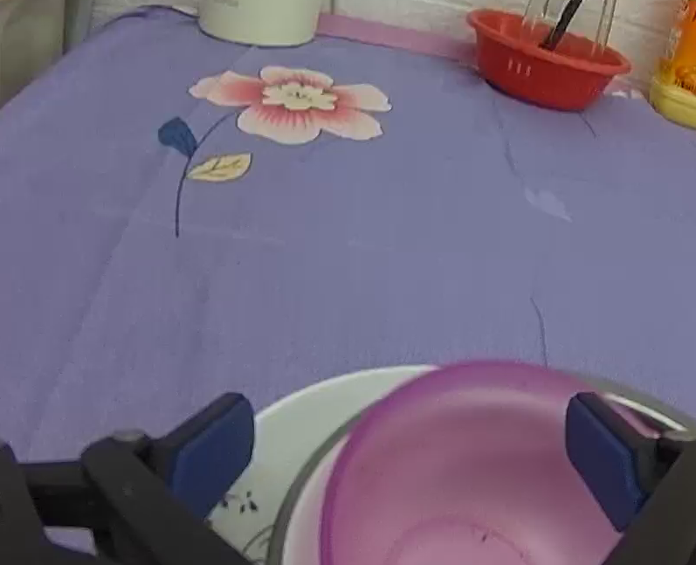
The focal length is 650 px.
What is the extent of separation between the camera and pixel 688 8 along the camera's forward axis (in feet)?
2.089

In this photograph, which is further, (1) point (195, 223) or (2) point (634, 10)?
(2) point (634, 10)

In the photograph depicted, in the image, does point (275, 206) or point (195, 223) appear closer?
point (195, 223)

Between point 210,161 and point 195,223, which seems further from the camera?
point 210,161

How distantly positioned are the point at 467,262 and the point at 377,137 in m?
0.158

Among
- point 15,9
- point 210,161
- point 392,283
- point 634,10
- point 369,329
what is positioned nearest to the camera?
point 369,329

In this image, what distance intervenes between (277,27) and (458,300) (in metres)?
0.415

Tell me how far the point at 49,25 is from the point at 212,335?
1.970ft

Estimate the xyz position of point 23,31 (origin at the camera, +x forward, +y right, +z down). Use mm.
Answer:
(620, -369, -267)

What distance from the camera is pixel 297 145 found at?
449 millimetres

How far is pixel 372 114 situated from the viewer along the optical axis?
20.39 inches

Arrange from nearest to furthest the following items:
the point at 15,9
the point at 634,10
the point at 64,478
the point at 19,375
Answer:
the point at 64,478 < the point at 19,375 < the point at 15,9 < the point at 634,10

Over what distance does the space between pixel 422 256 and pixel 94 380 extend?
19.2 centimetres

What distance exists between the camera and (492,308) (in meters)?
0.332

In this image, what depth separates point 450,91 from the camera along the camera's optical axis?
1.981 feet

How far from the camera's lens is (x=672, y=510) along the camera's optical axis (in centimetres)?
7.3

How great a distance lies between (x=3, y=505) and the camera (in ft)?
0.255

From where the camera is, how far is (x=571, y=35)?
60.4 centimetres

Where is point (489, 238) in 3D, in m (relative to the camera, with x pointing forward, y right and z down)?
(0.389, 0.086, -0.026)

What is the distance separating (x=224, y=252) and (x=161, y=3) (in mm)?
540

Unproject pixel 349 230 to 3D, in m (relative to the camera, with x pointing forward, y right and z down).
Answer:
(0.370, 0.001, -0.029)

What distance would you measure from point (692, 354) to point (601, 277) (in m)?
0.077

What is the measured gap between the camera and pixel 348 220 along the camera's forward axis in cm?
37.9
